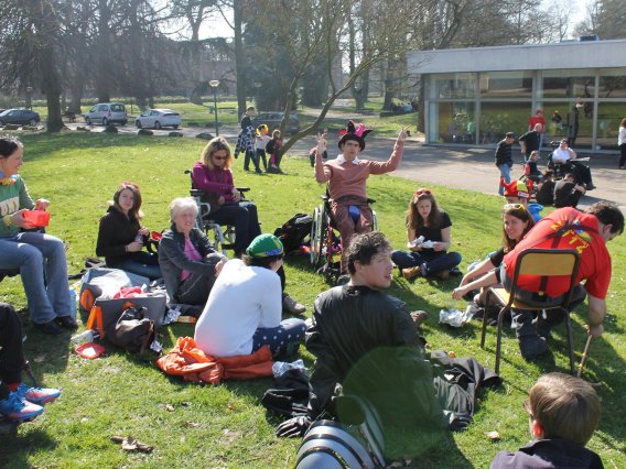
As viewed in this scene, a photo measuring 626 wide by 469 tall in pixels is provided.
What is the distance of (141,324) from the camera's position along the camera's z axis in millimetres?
5083

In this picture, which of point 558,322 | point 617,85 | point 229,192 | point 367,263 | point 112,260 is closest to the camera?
point 367,263

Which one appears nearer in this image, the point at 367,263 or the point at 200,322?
the point at 367,263

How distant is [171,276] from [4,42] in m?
24.3

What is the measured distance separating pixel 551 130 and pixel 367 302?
24.0 metres

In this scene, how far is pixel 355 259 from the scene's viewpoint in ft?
11.8

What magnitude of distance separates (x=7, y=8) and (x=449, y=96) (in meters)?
18.7

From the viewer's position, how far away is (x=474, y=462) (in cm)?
361

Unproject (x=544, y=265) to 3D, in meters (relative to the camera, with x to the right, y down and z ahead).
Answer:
(1.69, 0.23, 4.47)

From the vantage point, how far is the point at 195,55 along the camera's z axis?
44486 mm

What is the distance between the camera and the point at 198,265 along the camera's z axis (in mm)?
5807

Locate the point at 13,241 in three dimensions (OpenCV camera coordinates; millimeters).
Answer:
(-2591, 62, 5415)

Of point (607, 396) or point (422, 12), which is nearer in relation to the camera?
point (607, 396)

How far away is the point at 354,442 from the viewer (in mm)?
3174

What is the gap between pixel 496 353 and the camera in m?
4.72

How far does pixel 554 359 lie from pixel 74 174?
42.3 feet

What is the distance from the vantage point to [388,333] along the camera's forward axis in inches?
142

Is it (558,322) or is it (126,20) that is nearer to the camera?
(558,322)

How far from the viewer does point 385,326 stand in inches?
141

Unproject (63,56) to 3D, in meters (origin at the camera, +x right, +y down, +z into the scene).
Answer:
(-11.07, -7.89, 27.69)

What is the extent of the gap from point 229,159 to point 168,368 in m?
3.73

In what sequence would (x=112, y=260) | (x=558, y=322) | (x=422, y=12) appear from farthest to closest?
(x=422, y=12) > (x=112, y=260) > (x=558, y=322)

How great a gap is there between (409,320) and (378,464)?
2.68 ft
